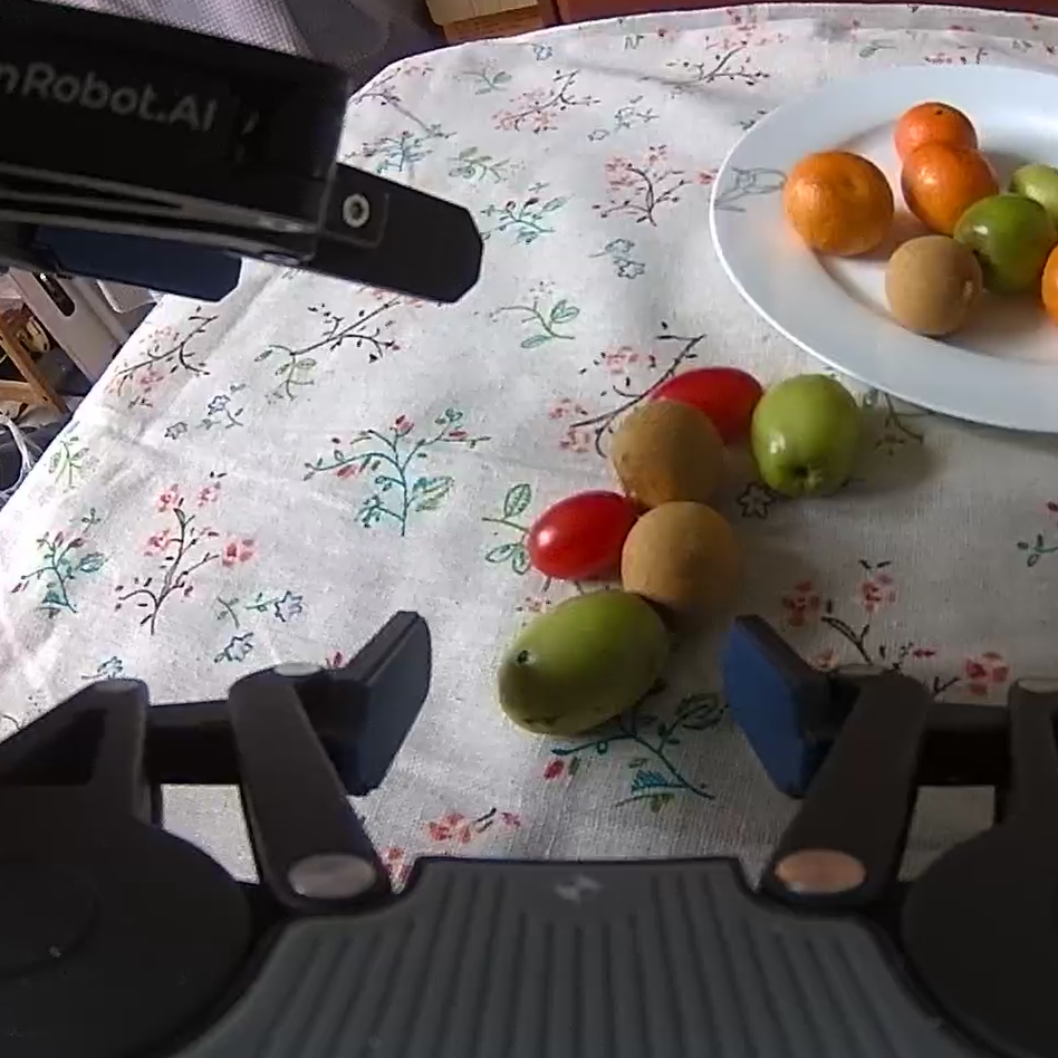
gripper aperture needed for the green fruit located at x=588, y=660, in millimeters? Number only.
25

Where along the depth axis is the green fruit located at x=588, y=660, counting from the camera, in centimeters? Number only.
16.0

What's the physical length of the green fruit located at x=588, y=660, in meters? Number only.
0.037

